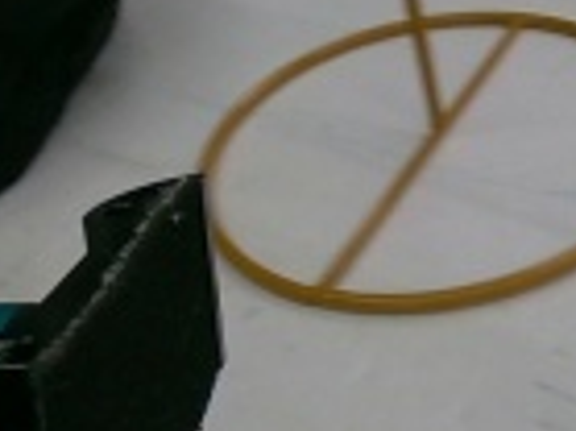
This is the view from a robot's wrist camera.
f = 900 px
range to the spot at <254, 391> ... 23 cm
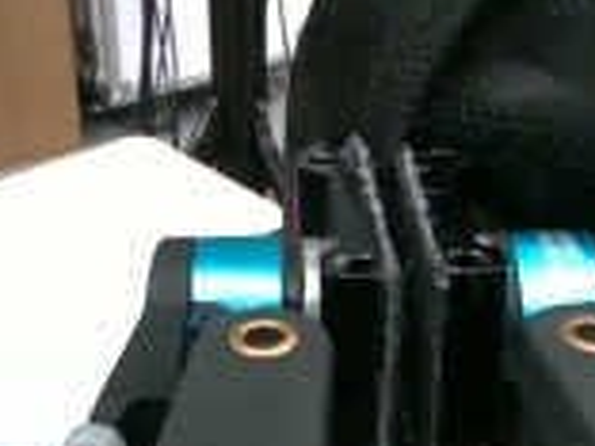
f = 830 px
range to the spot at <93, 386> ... 49 cm
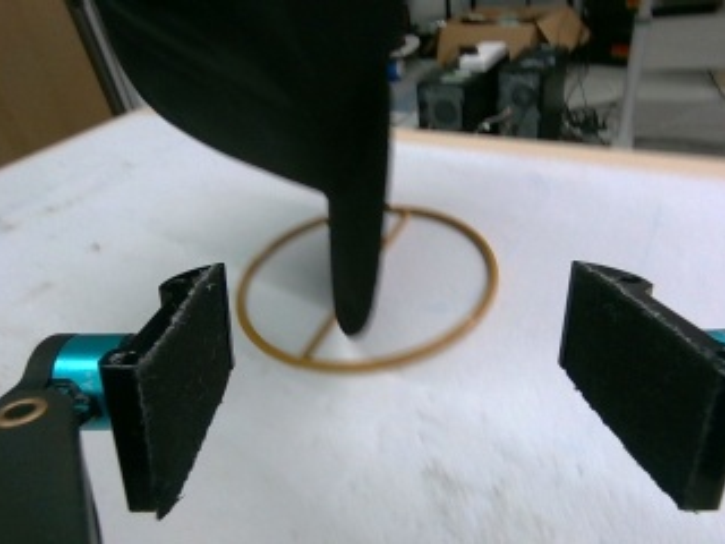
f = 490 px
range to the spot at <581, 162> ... 38 cm
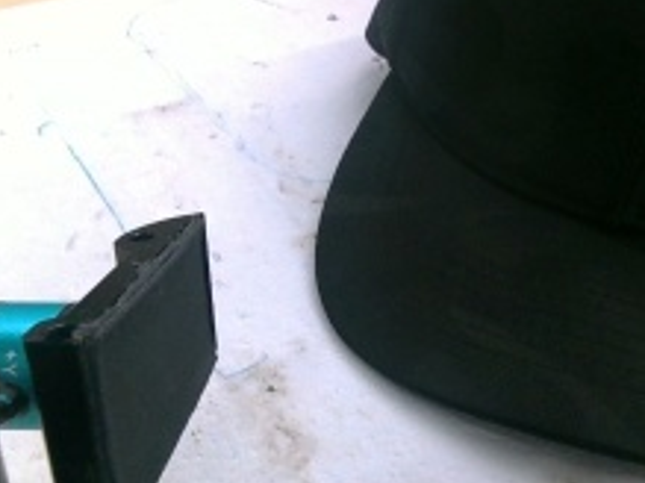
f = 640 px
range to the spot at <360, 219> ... 22 cm
